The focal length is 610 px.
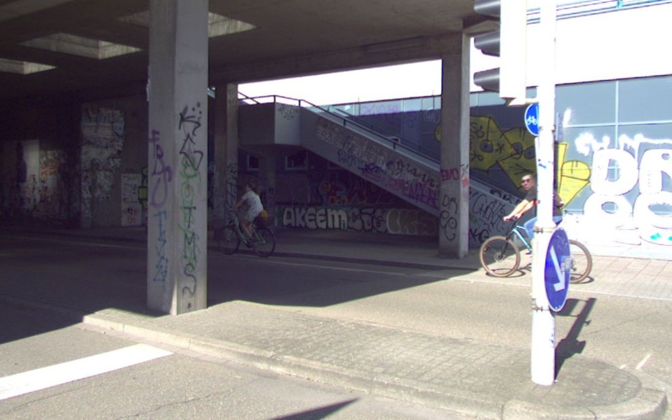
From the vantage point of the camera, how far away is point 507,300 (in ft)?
29.0

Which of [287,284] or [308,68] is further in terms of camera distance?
[308,68]

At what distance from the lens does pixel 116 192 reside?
74.2ft

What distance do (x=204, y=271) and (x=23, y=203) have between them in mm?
20016

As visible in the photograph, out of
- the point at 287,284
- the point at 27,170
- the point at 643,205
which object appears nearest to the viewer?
the point at 287,284

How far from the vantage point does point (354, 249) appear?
51.5 feet

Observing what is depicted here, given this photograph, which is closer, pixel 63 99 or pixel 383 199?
pixel 383 199

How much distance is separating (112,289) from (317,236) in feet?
35.4

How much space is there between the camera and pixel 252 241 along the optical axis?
14499mm

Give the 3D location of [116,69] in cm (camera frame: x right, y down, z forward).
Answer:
(-619, -383, 1687)

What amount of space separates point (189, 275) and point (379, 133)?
1253 centimetres

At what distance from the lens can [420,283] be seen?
10.7 m

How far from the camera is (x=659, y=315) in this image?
818cm

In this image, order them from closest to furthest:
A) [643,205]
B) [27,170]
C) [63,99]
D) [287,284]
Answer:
[287,284] < [643,205] < [63,99] < [27,170]

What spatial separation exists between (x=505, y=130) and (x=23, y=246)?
13.7m

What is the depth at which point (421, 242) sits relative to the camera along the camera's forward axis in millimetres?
16931

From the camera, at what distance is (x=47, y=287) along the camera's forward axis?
8.76 m

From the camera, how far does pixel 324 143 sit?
57.8ft

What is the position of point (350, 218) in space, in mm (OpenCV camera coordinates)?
(445, 255, 19494)

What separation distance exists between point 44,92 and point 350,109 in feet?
35.6

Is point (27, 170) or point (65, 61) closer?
point (65, 61)

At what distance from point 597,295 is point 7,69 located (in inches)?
660

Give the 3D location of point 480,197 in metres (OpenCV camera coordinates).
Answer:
(3.49, -0.29, 15.15)
